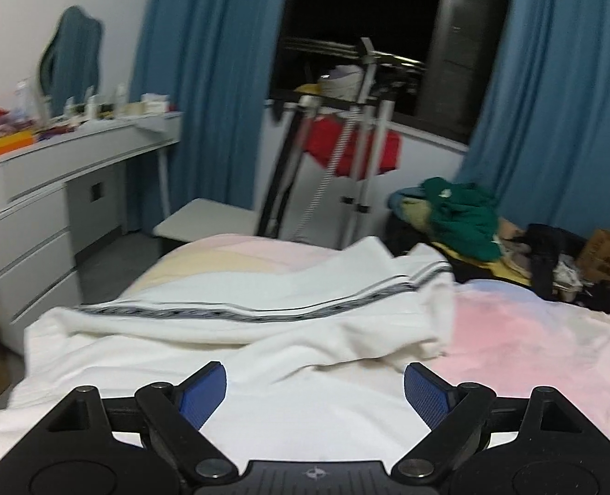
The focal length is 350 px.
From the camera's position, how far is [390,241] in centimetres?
164.8

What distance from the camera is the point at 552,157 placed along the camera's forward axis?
1.528 metres

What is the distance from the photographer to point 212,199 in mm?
2102

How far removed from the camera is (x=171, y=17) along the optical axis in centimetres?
178.5

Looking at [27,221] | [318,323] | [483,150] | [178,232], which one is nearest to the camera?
[318,323]

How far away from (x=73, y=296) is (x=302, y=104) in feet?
3.870

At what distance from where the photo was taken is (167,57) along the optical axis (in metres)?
1.895

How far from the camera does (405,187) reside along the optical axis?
6.252ft

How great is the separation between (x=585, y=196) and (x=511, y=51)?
945 mm

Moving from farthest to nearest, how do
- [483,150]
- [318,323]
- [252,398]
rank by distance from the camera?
[483,150] → [318,323] → [252,398]

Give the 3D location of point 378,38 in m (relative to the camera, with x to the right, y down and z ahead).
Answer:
(0.442, -1.335, 1.854)

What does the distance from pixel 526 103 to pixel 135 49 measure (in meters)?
2.428

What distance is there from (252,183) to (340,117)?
762mm

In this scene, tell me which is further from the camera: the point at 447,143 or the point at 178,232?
the point at 447,143

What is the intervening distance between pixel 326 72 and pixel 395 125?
2.366 ft

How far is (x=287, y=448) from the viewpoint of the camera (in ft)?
0.994

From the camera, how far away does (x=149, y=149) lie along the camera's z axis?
163.6 centimetres

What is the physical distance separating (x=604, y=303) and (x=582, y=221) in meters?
0.827

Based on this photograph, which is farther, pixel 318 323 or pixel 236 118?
pixel 236 118

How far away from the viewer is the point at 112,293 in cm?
157.8

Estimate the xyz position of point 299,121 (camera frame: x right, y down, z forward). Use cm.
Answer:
(-2.0, -42.8, 112.0)

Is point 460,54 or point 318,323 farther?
point 460,54

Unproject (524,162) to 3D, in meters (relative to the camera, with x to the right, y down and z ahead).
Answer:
(1.197, -0.507, 1.597)
